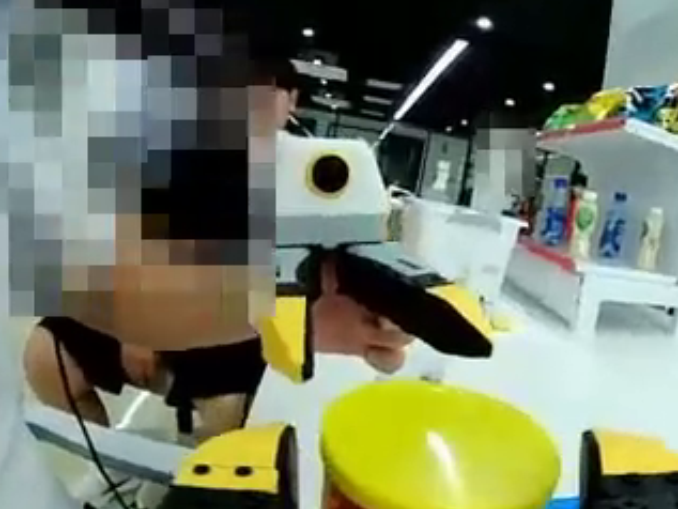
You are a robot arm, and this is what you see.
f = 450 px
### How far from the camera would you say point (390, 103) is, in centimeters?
551.5 cm

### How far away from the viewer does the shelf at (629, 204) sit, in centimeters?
117.9 cm

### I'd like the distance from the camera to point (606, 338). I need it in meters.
0.920 m

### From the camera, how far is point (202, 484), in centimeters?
8.0 cm

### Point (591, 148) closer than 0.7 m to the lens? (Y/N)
N

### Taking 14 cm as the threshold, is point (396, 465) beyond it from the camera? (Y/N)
N

